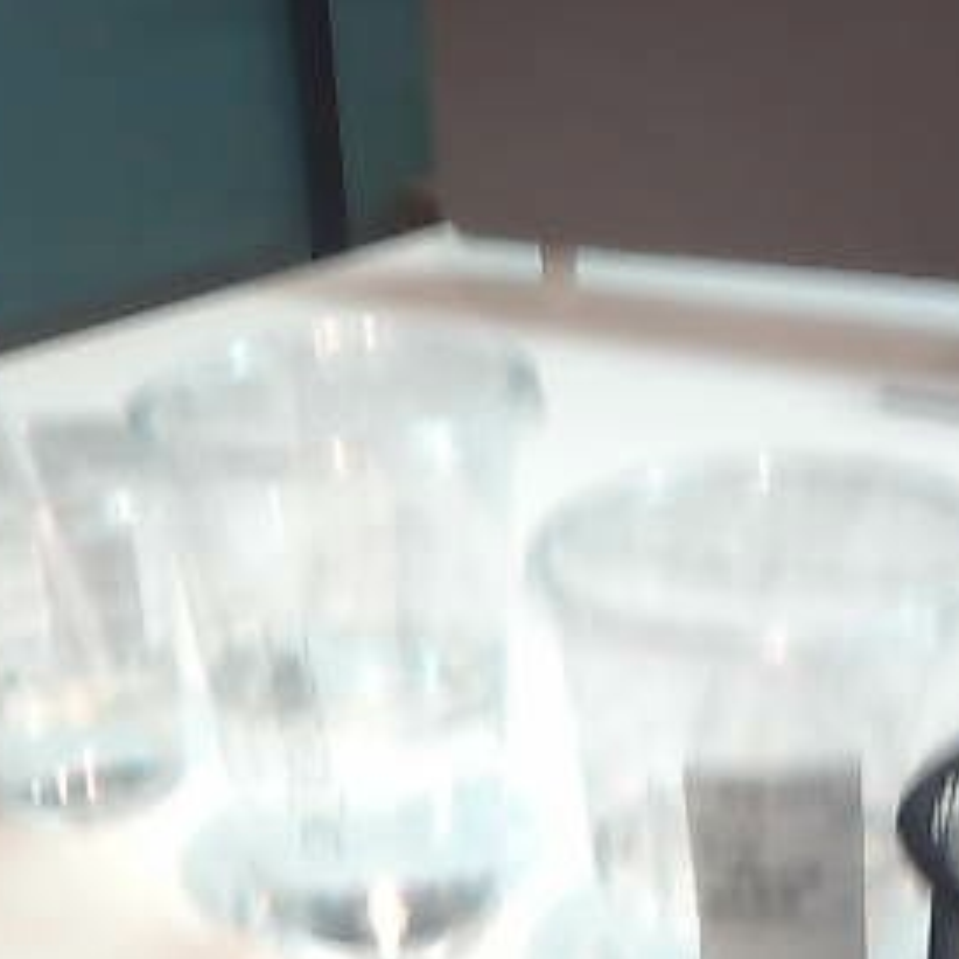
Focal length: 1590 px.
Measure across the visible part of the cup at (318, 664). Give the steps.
True size ~ 15.8 cm
Endpoints: (299, 949), (341, 321)
Size in pixels = sqrt((341 - 299)**2 + (949 - 321)**2) = 629 px
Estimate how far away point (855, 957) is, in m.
0.32
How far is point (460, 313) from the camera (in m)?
1.01
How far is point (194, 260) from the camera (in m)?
3.53
